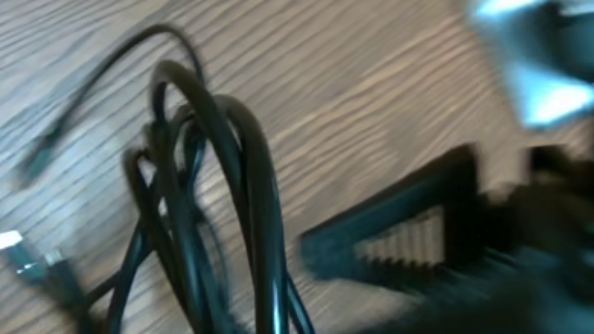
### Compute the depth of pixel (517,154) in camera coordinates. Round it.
18 in.

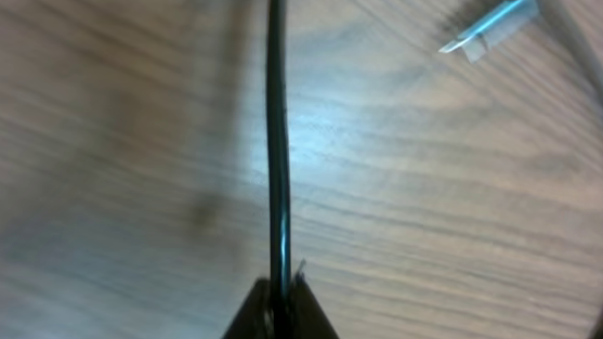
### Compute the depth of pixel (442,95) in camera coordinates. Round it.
5 in.

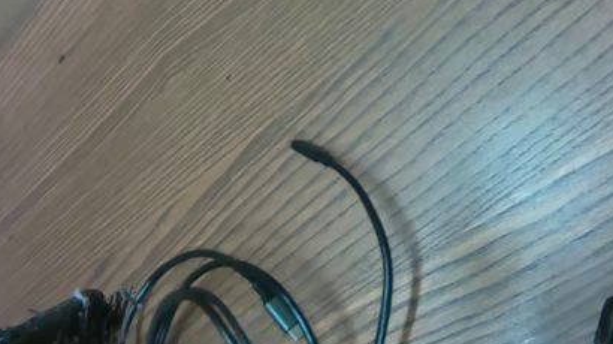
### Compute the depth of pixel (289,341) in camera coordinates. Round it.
12 in.

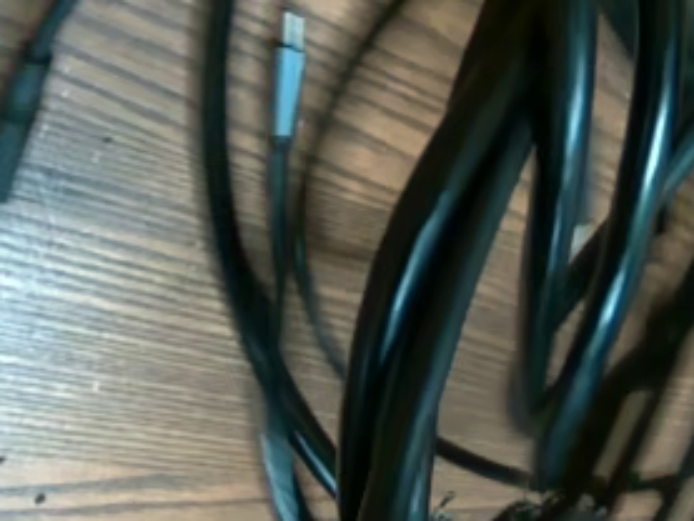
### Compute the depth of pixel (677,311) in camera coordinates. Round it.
12 in.

